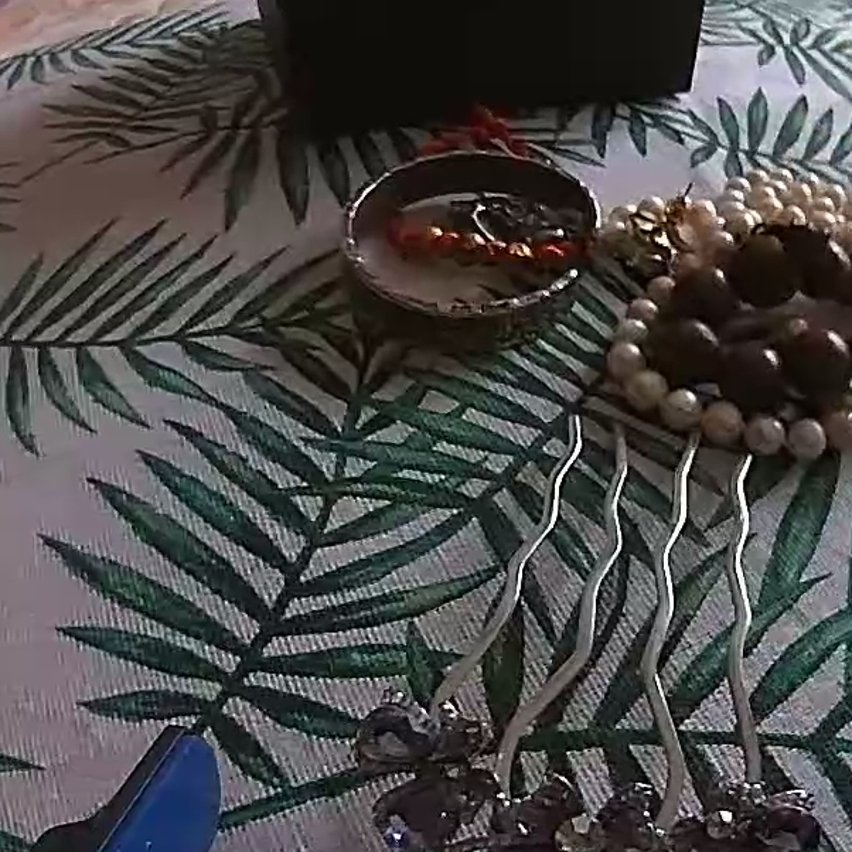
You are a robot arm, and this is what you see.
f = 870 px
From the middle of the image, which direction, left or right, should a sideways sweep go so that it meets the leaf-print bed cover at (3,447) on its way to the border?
Left.
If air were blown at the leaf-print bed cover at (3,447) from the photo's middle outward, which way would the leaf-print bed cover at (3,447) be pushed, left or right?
Left.
